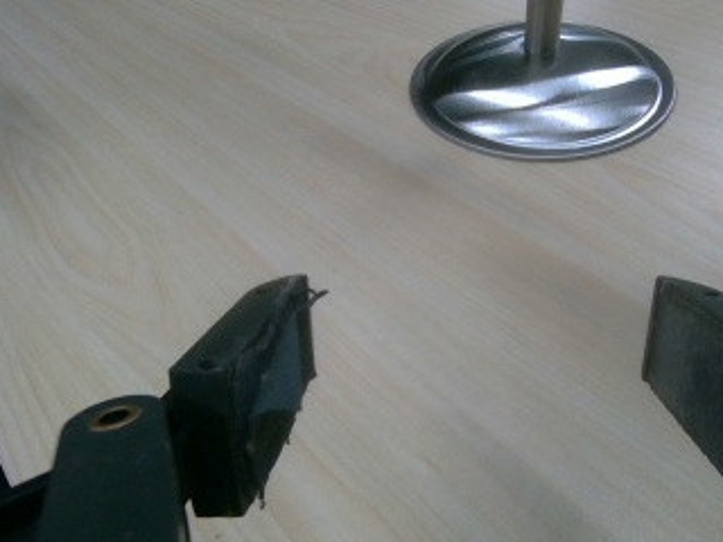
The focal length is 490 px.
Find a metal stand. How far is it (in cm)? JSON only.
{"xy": [541, 89], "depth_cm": 26.1}
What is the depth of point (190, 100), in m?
0.296
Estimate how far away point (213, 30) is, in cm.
35.4
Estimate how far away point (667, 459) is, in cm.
14.7
